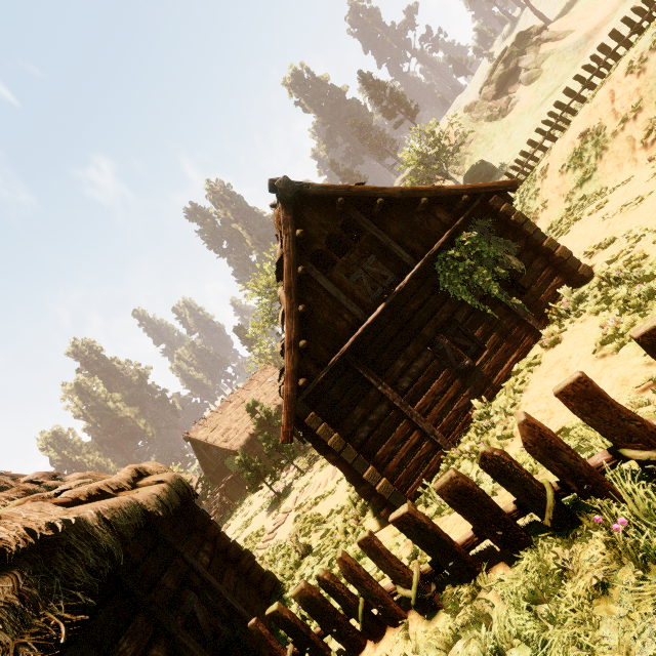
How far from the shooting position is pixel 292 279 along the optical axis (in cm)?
825

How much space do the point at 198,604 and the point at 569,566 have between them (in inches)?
218

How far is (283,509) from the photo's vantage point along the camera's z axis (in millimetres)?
16359

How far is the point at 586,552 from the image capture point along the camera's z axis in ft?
7.94

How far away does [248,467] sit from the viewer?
19.7m

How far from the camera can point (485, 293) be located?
28.6ft

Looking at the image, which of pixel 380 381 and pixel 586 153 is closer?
pixel 380 381

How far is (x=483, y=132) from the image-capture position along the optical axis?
4512 cm

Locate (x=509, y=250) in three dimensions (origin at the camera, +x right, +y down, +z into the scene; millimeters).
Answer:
(4992, -2123, 9000)

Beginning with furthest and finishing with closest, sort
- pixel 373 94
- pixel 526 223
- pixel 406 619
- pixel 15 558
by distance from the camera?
pixel 373 94
pixel 526 223
pixel 406 619
pixel 15 558

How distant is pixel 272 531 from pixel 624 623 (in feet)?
51.5

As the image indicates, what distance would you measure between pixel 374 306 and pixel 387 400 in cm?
248

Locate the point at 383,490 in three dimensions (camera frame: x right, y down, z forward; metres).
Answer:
(1.26, 3.68, 7.42)

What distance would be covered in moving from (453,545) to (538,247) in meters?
8.66

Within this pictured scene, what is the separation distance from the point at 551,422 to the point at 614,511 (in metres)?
4.24

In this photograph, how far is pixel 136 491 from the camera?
5707mm

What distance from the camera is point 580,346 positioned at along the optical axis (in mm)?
6895

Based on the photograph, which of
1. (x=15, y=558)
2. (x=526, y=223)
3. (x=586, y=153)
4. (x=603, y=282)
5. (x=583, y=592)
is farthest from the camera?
(x=586, y=153)

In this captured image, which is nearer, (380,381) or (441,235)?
(380,381)

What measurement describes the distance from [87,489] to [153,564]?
166 centimetres

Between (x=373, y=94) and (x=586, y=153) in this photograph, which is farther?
(x=373, y=94)

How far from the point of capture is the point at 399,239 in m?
9.24

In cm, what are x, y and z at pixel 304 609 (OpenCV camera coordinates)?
(-28, 336, 392)
